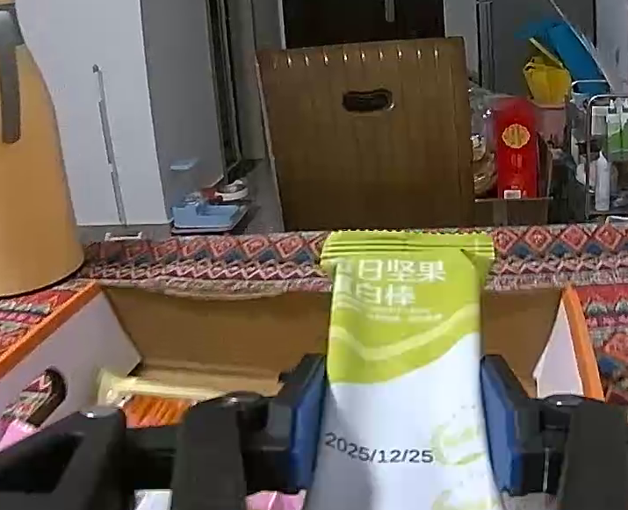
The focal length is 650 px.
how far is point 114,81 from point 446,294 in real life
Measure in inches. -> roughly 113.4 inches
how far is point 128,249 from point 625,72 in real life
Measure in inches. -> roughly 83.7 inches
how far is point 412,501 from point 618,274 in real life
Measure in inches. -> roughly 19.4 inches
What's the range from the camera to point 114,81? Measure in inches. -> roughly 108.7 inches
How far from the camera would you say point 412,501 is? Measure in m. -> roughly 0.105 metres
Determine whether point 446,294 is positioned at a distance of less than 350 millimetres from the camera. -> yes
